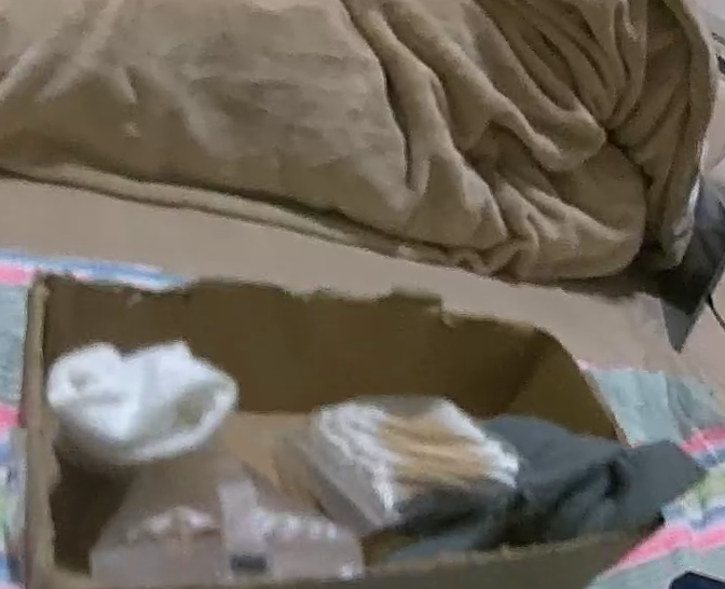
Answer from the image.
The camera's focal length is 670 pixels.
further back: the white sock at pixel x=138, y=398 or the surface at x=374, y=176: The surface at x=374, y=176
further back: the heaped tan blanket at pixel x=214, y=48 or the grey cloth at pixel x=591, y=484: The heaped tan blanket
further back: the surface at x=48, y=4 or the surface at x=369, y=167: The surface at x=369, y=167
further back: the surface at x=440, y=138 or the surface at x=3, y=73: The surface at x=440, y=138
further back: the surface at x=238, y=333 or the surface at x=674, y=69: The surface at x=674, y=69
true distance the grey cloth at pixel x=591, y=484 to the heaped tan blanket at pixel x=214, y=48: 15 inches
